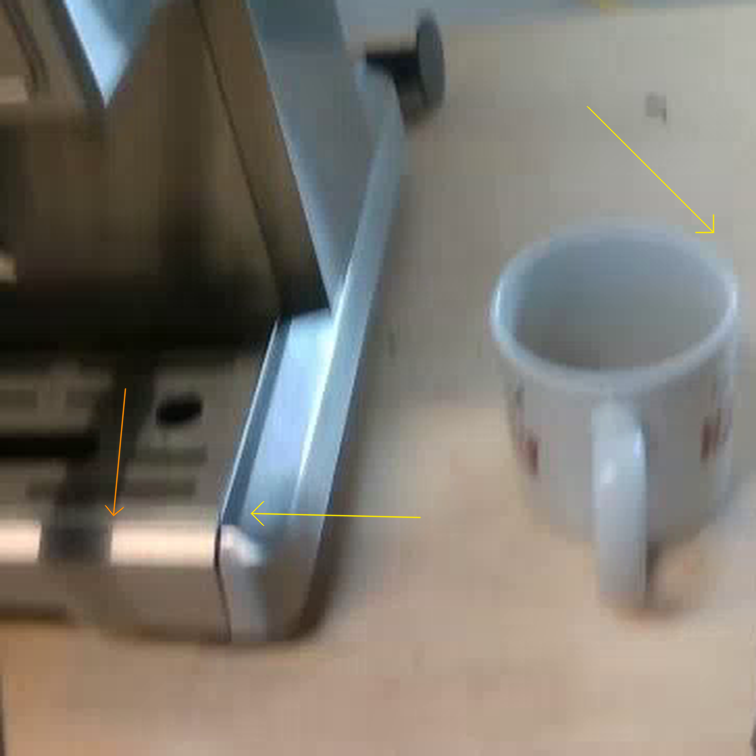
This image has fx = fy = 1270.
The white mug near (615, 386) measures 7.6 cm across.
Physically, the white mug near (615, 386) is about 13.2 cm in length.
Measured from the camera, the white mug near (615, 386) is 40.3 cm away.
